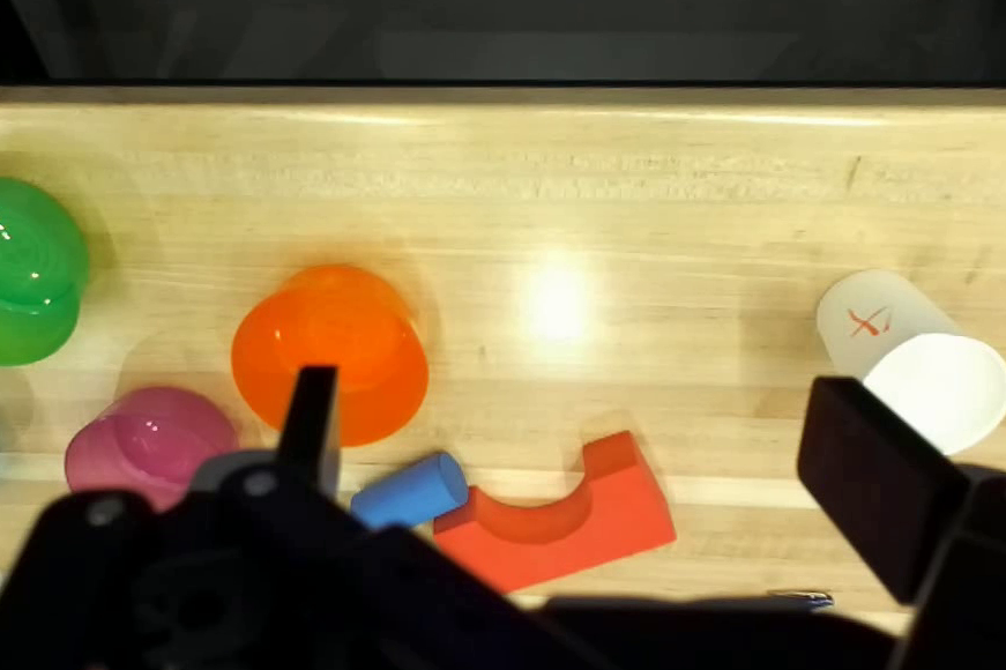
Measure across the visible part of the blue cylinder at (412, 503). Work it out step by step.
Physical span: about 3.8 cm
Endpoints: (397, 471), (421, 522)
Apparent span = sqrt((421 - 397)^2 + (522 - 471)^2) = 56 px
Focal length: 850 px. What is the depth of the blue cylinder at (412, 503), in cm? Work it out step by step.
Depth = focal length * physical span / apparent span = 850 * 3.8 / 56 = 57.7 cm
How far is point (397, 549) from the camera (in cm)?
9.3
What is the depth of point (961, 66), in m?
1.374
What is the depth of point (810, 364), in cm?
53.5
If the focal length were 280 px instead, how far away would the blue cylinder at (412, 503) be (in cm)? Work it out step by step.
Depth = focal length * physical span / apparent span = 280 * 3.8 / 56 = 19.0 cm
